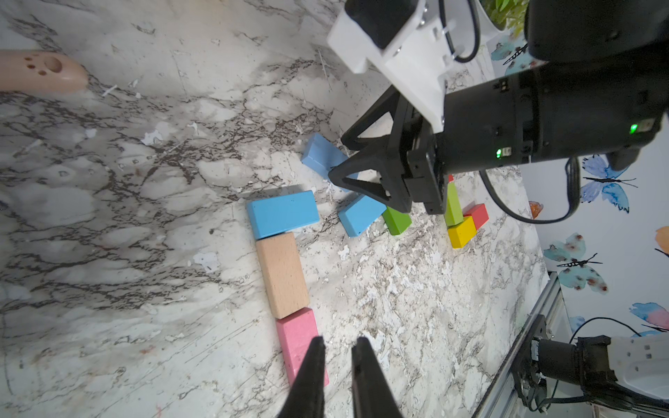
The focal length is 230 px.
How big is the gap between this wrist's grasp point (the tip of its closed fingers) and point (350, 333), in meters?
0.154

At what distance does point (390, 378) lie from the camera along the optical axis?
10.11 inches

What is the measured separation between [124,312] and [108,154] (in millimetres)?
95

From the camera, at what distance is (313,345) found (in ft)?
0.280

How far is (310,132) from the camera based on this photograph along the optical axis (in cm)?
24.7

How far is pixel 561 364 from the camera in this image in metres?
0.414

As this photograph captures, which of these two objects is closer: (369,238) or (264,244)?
(264,244)

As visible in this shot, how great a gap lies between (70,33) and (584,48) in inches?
11.24

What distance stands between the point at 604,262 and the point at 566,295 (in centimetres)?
12.8

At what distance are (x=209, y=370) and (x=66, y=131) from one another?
16.9 cm

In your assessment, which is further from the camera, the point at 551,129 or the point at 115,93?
the point at 115,93

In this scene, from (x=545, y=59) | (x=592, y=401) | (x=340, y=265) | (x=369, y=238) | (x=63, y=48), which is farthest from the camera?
(x=592, y=401)

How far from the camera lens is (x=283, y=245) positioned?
0.639 feet

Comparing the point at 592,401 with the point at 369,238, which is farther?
the point at 592,401

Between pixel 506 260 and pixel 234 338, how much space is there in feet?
1.718

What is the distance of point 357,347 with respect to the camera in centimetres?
8.8

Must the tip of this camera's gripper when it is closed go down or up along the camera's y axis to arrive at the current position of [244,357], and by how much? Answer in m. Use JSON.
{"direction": "down", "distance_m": 0.052}

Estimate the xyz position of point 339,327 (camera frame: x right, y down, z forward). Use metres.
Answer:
(0.002, 0.105, 0.229)

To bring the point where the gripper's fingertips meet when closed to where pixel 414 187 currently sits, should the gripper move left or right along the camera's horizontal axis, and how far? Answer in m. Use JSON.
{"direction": "right", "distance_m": 0.053}

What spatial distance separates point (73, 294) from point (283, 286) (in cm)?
12.2

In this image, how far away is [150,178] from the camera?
0.532 ft

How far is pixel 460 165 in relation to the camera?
14.9cm

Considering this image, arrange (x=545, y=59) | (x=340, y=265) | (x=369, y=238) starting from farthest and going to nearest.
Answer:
(x=369, y=238) → (x=340, y=265) → (x=545, y=59)

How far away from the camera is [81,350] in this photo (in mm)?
131

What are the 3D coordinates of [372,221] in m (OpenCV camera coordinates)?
(0.039, 0.009, 0.258)

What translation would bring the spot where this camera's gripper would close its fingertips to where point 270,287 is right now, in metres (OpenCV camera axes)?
(-0.053, 0.005, 0.090)

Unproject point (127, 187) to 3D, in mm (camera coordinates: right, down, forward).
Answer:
(-139, -16, 154)
